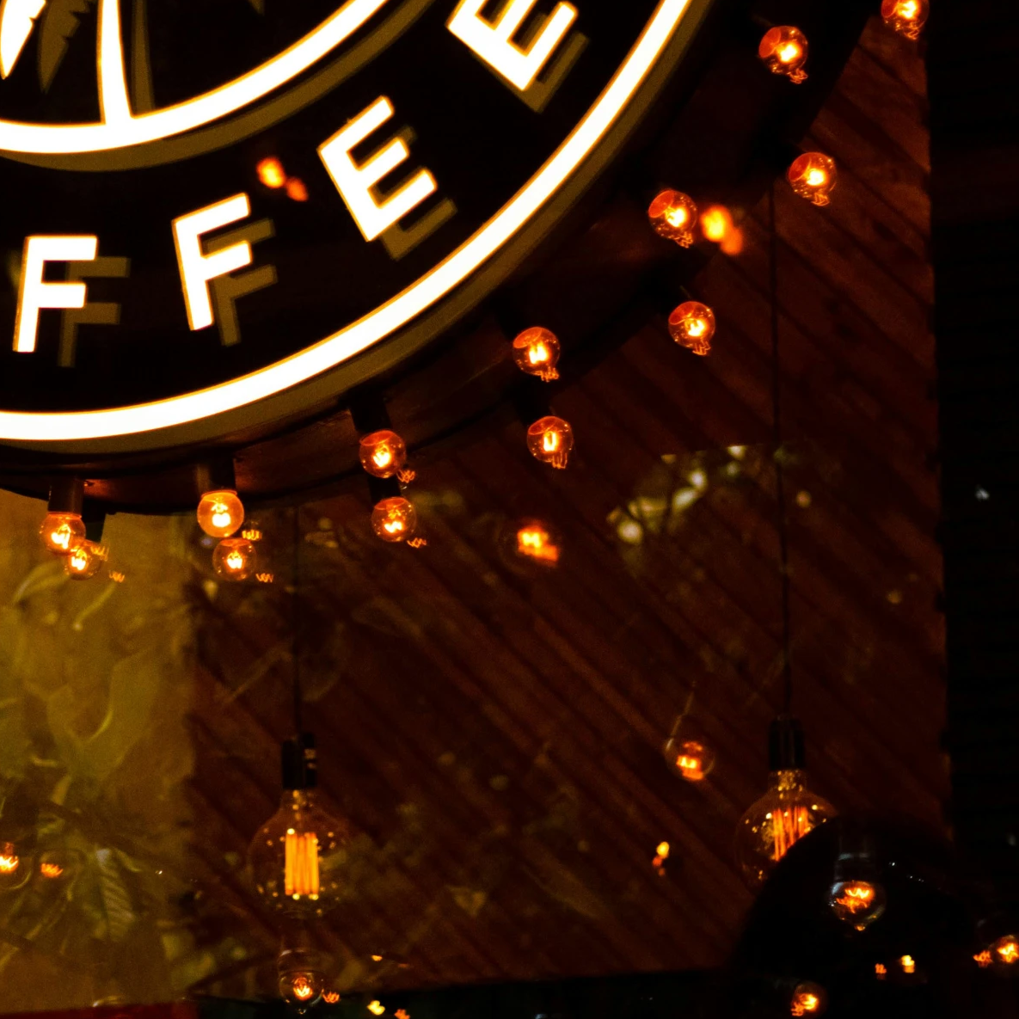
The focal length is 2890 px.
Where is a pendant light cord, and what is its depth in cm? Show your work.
Pixel: (777, 431)
Edges: (769, 190), (789, 712)
Span in the image = √((789 - 769)² + (712 - 190)²) = 522 px
Physical span ≈ 64.0 cm
Distance = focal length · physical span / span in the image = 2890 · 64.0 / 522 = 354.3 cm
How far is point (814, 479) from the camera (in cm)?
352.4
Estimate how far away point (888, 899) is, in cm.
282.1
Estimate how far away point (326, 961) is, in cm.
354.4
